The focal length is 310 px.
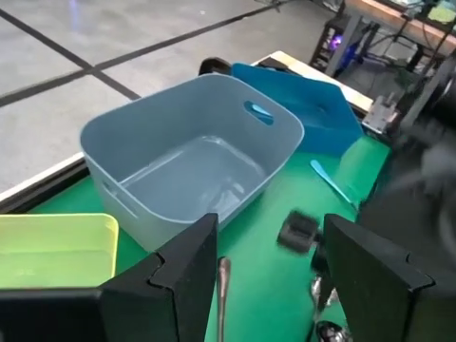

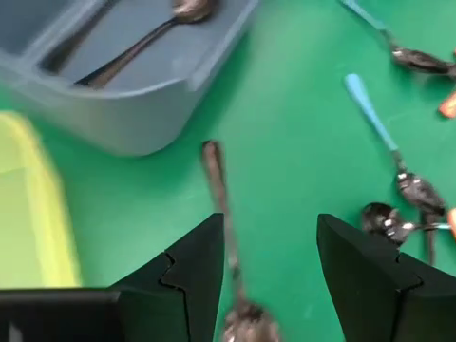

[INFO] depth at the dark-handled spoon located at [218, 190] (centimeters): 26.0
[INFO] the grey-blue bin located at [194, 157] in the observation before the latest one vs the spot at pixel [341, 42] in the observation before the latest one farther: spot at pixel [341, 42] in the observation before the latest one
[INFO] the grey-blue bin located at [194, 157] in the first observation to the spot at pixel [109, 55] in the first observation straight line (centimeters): 199.4
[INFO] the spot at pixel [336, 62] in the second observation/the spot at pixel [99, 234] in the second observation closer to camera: spot at pixel [99, 234] in the second observation
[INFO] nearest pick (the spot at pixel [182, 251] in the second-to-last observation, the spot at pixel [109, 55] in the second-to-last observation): spot at pixel [182, 251] in the second-to-last observation
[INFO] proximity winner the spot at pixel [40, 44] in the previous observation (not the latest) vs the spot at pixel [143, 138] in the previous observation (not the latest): spot at pixel [143, 138] in the previous observation (not the latest)
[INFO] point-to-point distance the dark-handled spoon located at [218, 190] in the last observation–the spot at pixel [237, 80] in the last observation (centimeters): 11.6
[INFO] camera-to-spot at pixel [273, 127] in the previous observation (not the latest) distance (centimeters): 48.3
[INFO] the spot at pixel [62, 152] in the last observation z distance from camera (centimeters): 25.4
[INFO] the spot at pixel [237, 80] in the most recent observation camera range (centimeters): 30.4
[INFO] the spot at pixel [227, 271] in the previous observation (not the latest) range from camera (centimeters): 38.9
